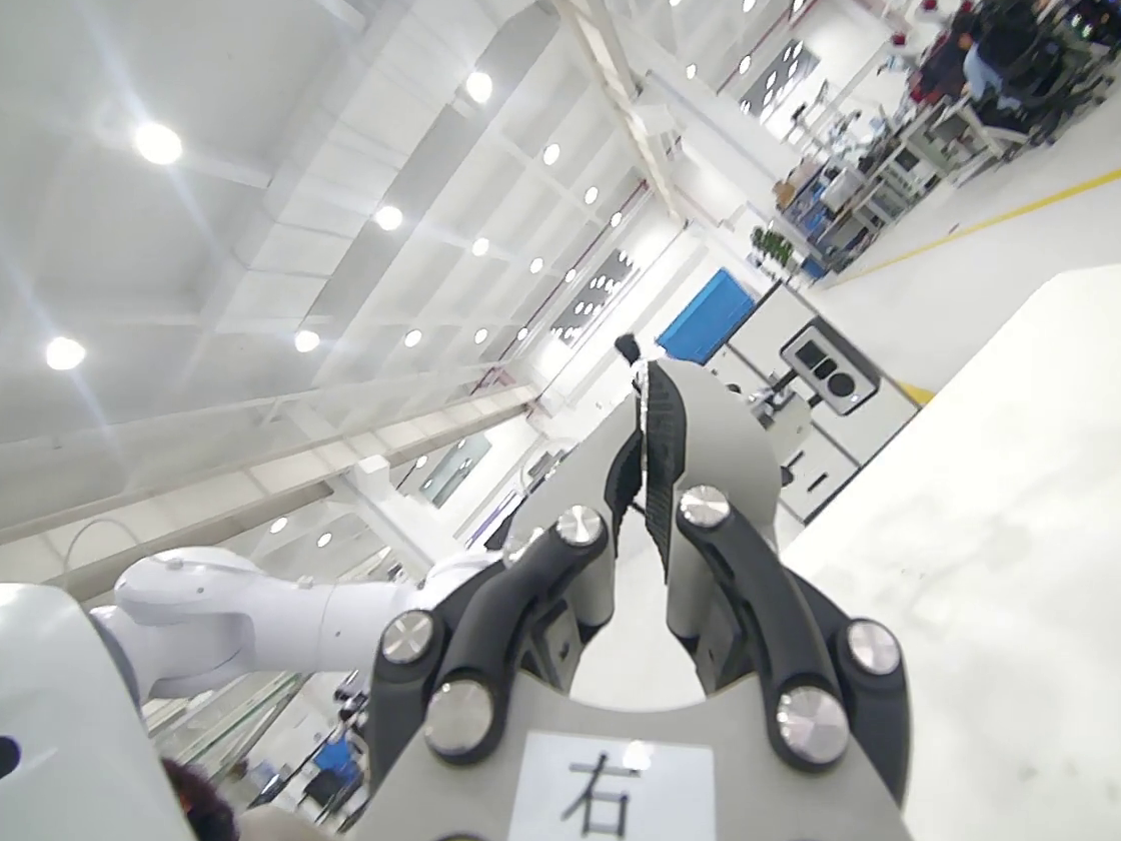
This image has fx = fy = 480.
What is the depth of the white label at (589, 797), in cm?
5.5
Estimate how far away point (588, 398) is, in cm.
606.5
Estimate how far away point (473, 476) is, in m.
6.23
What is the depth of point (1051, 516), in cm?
31.0
